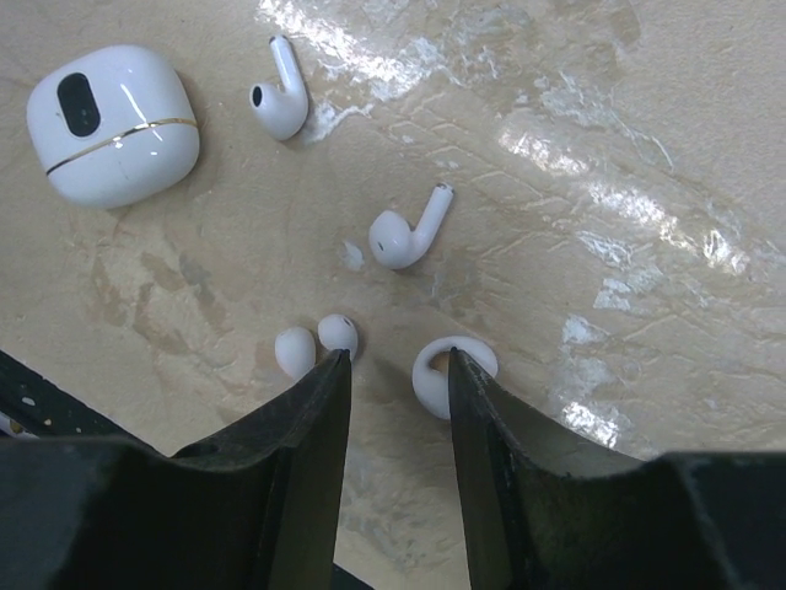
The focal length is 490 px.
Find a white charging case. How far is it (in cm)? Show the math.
Location: (111, 117)
Opposite edges: (40, 157), (187, 98)
Size in pixels = sqrt((187 - 40)^2 + (157 - 98)^2) = 158 px
Actual size ≈ 5.0 cm
Distance from the camera = focal length * actual size / size in pixels = 490 * 5.0 / 158 = 15.5 cm
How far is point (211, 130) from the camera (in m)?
0.164
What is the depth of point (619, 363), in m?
0.152
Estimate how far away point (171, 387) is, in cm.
18.4
